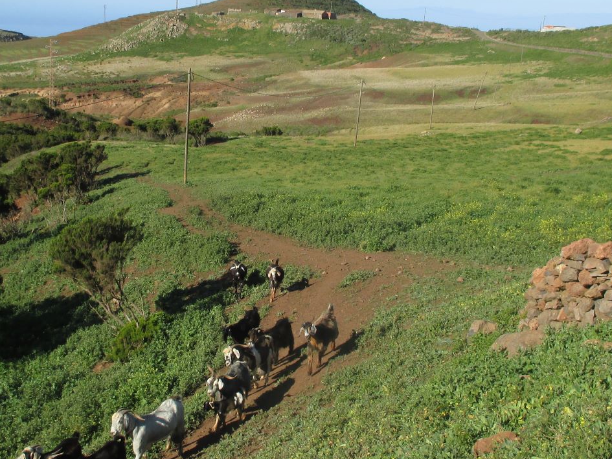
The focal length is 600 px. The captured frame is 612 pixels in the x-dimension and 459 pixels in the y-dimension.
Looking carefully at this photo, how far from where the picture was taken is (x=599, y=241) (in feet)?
69.1

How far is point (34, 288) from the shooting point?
21.6m

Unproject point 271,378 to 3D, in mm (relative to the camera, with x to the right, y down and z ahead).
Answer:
(-811, 3335, 13654)

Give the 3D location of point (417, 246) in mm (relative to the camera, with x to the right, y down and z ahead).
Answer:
(3806, 569, 21315)

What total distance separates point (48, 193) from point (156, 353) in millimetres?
21163

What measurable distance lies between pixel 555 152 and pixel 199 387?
108 ft

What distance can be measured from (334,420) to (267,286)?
885 centimetres

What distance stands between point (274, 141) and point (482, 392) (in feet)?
138

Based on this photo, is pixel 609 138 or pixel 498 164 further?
pixel 609 138

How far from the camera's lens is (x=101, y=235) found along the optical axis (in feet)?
59.6

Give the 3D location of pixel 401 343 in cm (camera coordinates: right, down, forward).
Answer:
(207, 250, 1357)

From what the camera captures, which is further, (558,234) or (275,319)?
(558,234)

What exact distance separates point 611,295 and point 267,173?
84.2 feet

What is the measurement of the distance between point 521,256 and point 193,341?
11.1 m

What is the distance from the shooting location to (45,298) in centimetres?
2068

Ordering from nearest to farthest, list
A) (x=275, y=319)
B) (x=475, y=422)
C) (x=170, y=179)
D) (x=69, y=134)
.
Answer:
(x=475, y=422) < (x=275, y=319) < (x=170, y=179) < (x=69, y=134)

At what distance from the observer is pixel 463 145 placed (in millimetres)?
44032

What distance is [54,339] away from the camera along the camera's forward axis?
693 inches

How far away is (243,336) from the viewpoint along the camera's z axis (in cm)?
1495

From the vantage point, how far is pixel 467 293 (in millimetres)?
16747

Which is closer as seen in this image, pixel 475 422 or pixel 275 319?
pixel 475 422

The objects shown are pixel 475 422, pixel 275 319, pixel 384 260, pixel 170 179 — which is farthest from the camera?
pixel 170 179

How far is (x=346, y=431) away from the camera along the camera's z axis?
9577 mm
